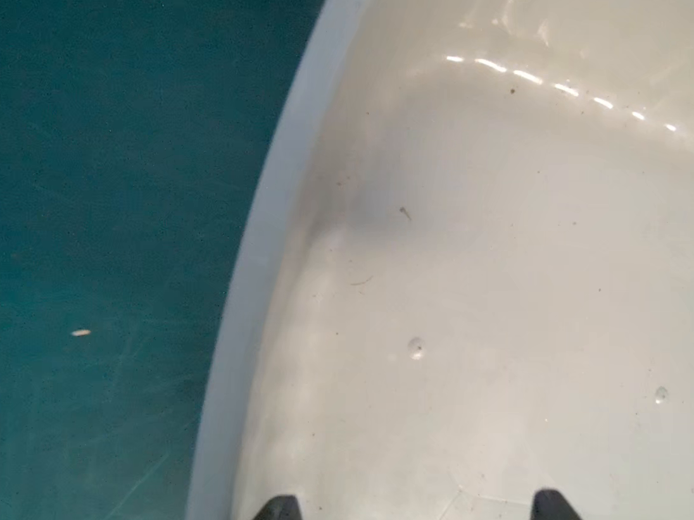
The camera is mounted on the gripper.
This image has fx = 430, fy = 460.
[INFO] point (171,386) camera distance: 148 millimeters
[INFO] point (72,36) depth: 145 millimeters
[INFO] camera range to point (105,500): 147 millimeters
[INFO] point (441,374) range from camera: 156 millimeters
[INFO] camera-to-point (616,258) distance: 158 millimeters
